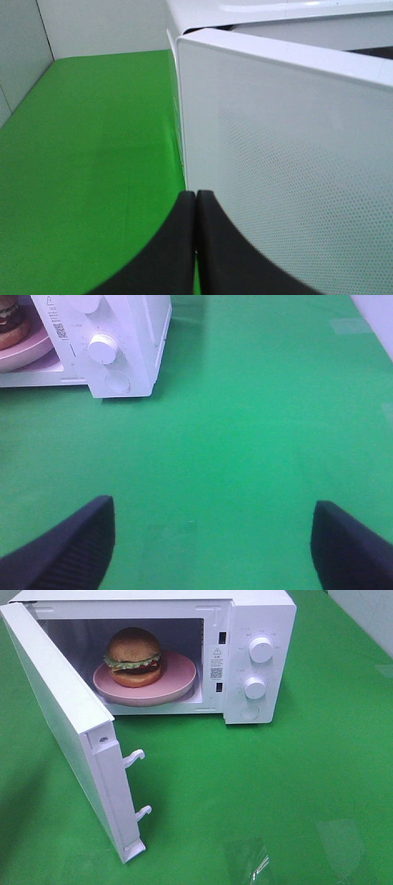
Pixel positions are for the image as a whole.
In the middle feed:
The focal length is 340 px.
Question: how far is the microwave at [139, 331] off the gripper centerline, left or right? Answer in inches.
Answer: left: 3.8 in

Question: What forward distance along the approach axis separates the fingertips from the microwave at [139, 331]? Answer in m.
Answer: 0.375 m

